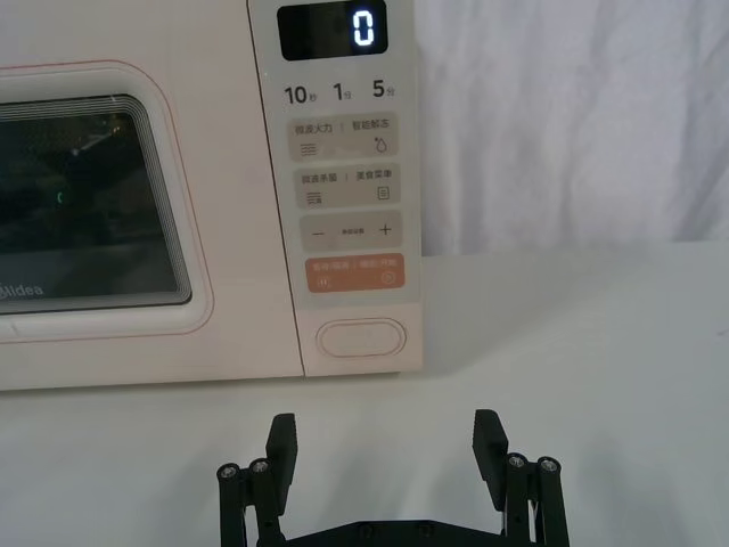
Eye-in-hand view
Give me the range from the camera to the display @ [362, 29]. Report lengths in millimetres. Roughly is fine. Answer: 217
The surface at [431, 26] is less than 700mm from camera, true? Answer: yes
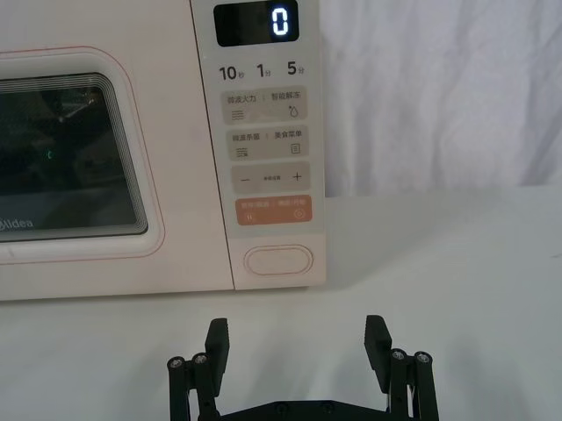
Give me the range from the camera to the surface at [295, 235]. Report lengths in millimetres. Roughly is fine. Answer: 282
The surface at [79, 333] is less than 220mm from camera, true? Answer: no
